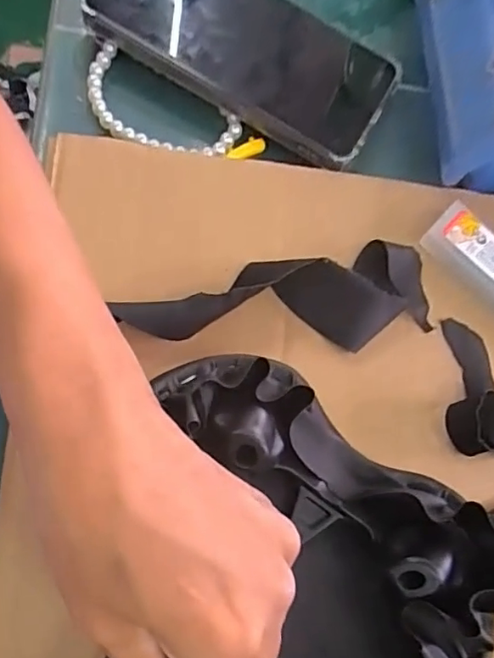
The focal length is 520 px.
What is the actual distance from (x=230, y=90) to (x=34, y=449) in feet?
0.823

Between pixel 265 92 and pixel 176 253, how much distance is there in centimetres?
9.8

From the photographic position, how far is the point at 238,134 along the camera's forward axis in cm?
33.8

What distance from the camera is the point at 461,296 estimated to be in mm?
308

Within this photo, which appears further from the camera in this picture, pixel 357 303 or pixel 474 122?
pixel 474 122

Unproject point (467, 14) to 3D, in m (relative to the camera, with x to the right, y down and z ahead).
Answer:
(0.104, -0.142, 0.352)

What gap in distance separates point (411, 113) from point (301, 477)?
0.250m

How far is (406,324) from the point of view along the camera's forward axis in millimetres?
300

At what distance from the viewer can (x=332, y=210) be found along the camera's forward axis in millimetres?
316

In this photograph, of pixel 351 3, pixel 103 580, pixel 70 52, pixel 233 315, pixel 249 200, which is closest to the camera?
pixel 103 580

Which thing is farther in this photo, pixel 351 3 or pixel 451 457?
pixel 351 3

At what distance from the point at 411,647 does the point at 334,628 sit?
0.030 m

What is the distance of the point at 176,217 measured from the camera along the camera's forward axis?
0.294 meters

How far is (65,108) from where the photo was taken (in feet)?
1.075

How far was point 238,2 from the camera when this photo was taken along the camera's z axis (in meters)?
0.353

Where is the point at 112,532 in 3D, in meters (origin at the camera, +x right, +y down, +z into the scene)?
(-0.034, 0.051, 0.120)

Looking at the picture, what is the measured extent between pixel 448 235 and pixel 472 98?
0.066 m

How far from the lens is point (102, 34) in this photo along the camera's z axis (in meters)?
0.333

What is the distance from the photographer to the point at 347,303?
0.283 m

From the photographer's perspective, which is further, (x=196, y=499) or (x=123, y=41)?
(x=123, y=41)

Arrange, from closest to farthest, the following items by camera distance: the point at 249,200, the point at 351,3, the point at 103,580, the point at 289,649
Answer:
the point at 103,580 → the point at 289,649 → the point at 249,200 → the point at 351,3

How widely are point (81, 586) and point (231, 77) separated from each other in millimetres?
279

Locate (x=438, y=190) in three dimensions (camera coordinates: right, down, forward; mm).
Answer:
(95, -60, 331)
